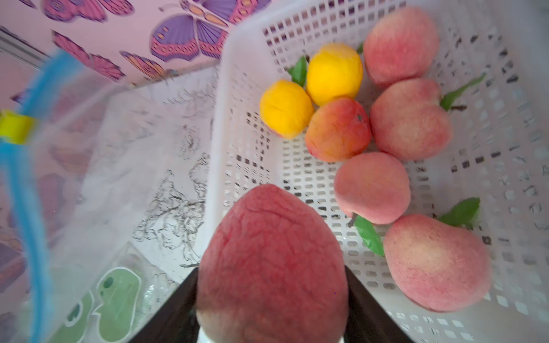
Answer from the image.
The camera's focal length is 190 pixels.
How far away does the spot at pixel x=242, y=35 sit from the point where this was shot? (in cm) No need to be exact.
25 centimeters from the camera.
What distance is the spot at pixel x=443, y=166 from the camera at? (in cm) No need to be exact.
I'd estimate 21 centimeters.
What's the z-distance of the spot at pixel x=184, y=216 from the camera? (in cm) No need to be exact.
Roughly 35 centimeters from the viewpoint.
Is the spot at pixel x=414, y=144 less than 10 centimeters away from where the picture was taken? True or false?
false
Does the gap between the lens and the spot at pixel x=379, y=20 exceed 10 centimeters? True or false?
true
